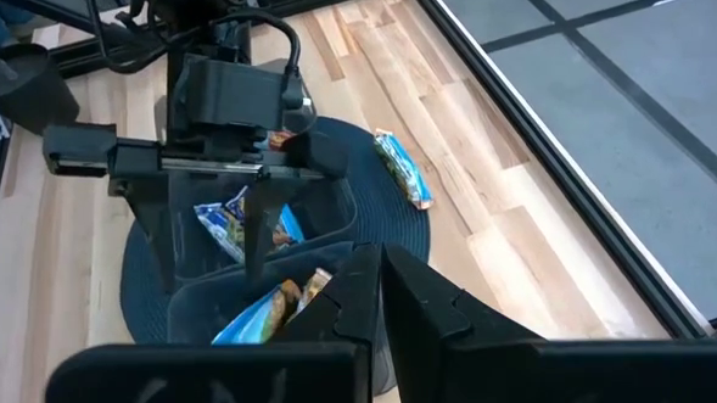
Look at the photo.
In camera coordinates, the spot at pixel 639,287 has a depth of 42.0 cm.
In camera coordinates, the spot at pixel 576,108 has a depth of 166.2 cm.
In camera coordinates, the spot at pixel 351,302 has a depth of 7.1 cm.
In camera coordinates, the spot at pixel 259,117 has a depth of 22.8 cm.
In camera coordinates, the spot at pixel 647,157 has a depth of 151.4 cm.
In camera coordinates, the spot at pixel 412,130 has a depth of 56.3 cm.
